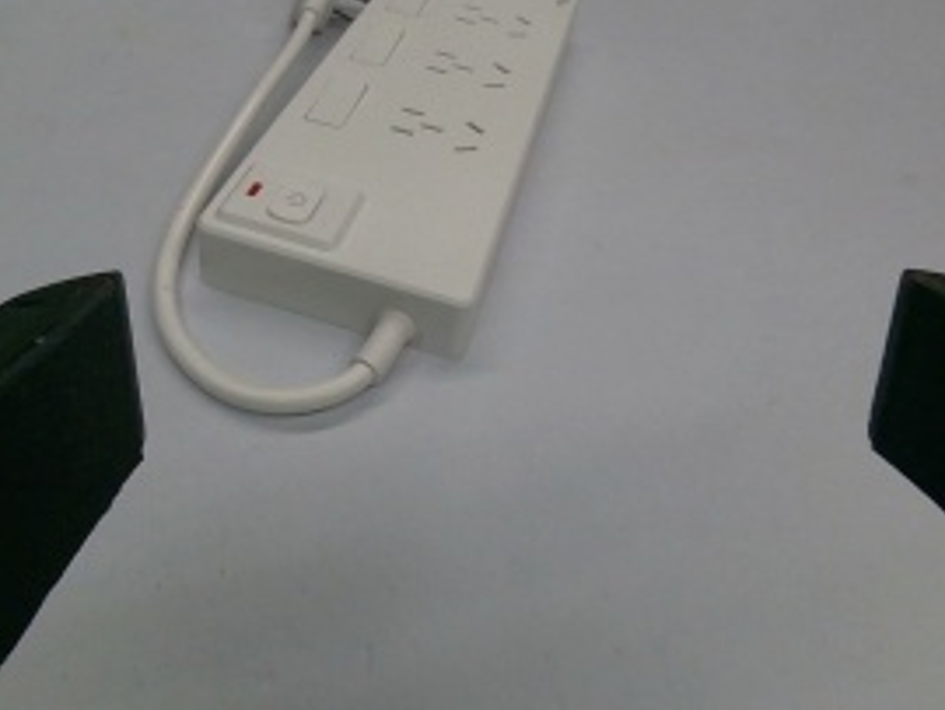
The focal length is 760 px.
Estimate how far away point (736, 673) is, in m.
0.18
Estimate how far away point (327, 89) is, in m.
0.28
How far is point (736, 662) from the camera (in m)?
0.18
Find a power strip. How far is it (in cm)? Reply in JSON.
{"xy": [355, 218], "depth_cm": 23.3}
